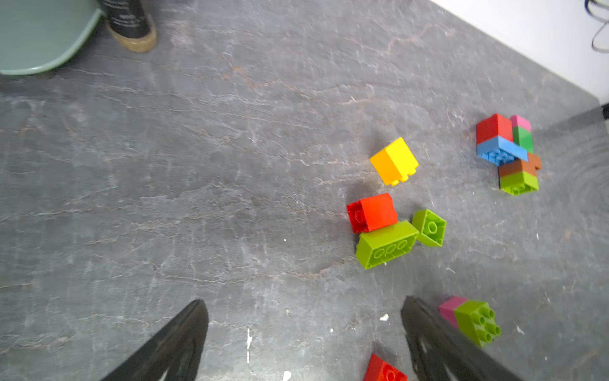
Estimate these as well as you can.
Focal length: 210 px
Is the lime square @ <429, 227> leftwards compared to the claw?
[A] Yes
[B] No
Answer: [B]
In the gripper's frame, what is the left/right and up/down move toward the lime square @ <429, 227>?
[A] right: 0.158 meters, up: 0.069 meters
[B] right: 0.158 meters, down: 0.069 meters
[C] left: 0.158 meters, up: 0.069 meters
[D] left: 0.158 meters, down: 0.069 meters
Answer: [B]
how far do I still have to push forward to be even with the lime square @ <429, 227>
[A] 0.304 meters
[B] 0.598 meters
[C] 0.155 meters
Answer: [C]
